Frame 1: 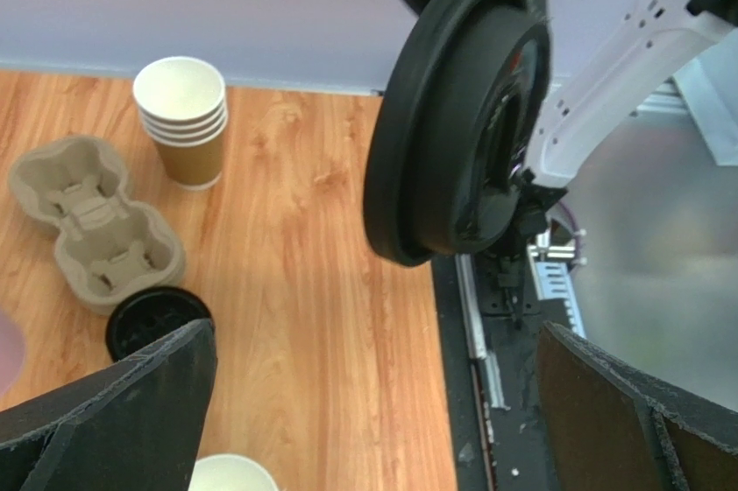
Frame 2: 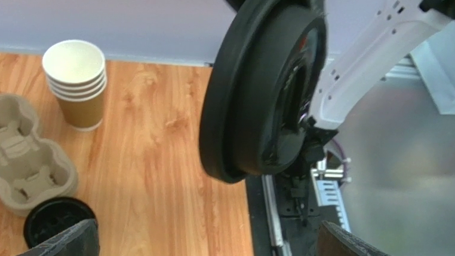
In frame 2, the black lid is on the left.
